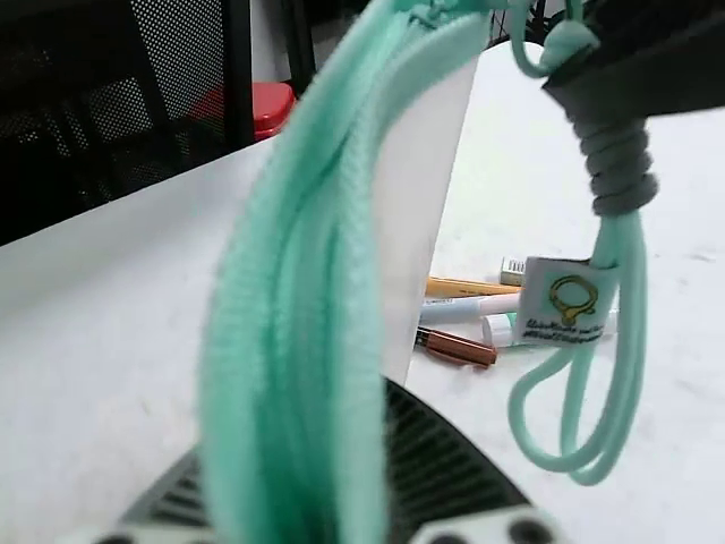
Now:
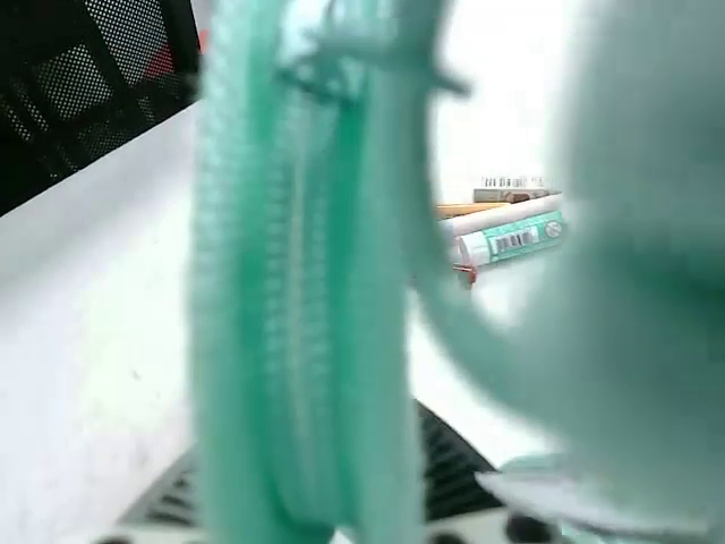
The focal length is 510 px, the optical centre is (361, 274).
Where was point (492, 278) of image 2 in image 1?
[511, 362]
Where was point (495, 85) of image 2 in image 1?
[526, 172]
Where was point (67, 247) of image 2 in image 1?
[87, 267]
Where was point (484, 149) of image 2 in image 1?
[511, 231]
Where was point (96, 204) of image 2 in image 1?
[123, 228]
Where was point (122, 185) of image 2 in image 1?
[152, 213]
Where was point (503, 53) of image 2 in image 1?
[536, 144]
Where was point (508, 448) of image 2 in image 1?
hidden
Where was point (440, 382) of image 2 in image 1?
hidden
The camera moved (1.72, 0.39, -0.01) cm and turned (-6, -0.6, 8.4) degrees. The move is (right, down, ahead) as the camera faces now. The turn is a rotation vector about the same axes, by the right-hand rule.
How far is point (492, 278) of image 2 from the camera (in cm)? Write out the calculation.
In image 1: (511, 362)
Lens distortion: small
Without the rotation = (511, 362) rotated by (6, 0.6, -8.4) degrees = (523, 285)
Shift in x = 523 - 492 = 31 px
Pixels from centre = 523 - 361 = 162 px
Depth = (focal length × move right - pixels from centre × move ahead) / shift = (510 × 1.72 - 162 × (-0.01)) / 31 = (877.2 - (-1.62)) / 31 = 878.82 / 31 = 28.3 cm
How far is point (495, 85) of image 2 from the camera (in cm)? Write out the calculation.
In image 1: (526, 172)
Lens distortion: small
Without the rotation = (526, 172) rotated by (6, 0.6, -8.4) degrees = (516, 90)
Shift in x = 516 - 495 = 21 px
Pixels from centre = 516 - 361 = 155 px
Depth = (focal length × move right - pixels from centre × move ahead) / shift = (510 × 1.72 - 155 × (-0.01)) / 21 = (877.2 - (-1.55)) / 21 = 878.75 / 21 = 41.8 cm
